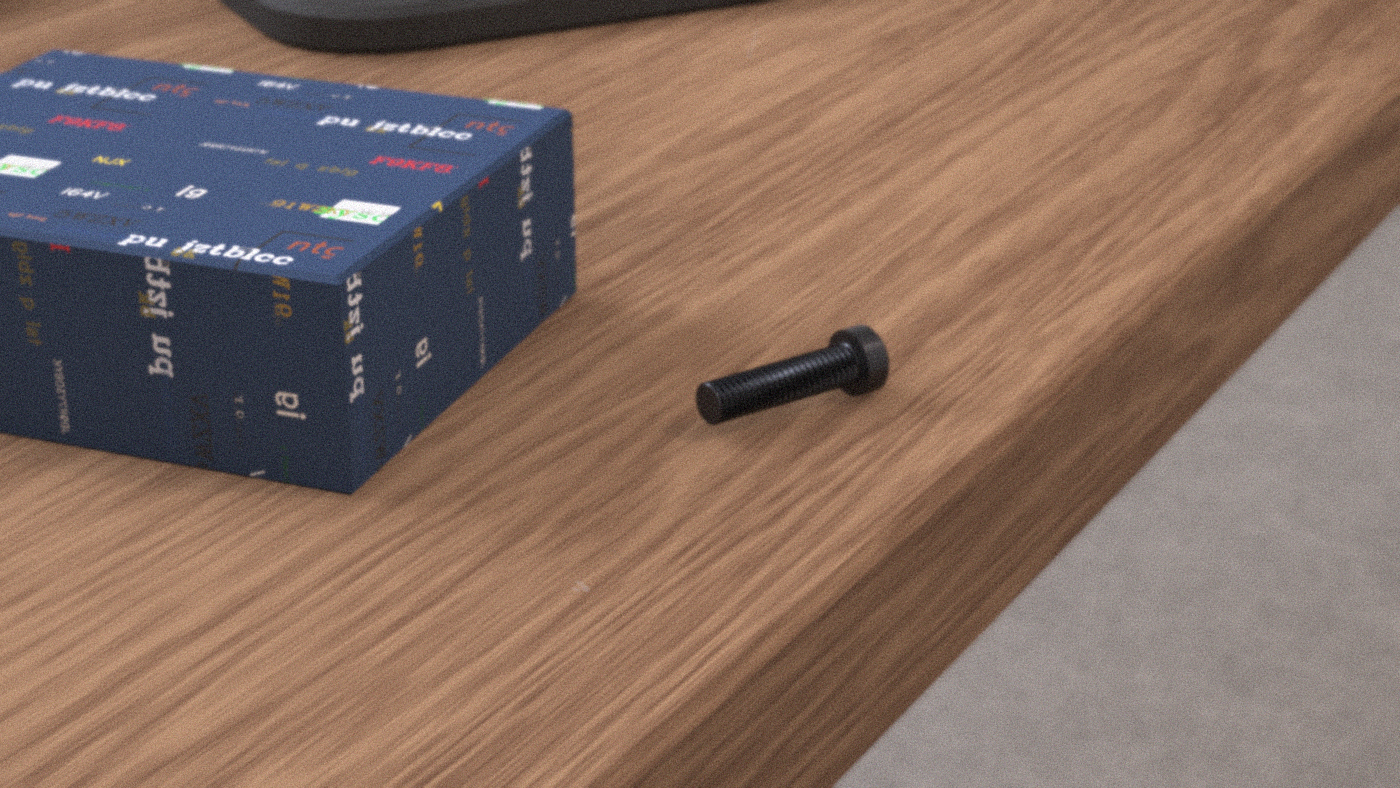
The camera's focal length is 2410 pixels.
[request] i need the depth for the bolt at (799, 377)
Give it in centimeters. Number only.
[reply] 32
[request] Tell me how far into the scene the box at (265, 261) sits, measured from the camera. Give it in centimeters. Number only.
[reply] 29
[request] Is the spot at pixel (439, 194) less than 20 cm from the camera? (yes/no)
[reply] no
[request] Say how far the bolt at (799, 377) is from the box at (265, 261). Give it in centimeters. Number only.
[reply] 7
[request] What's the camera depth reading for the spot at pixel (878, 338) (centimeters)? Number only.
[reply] 32
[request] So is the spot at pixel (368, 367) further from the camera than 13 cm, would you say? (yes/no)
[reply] yes
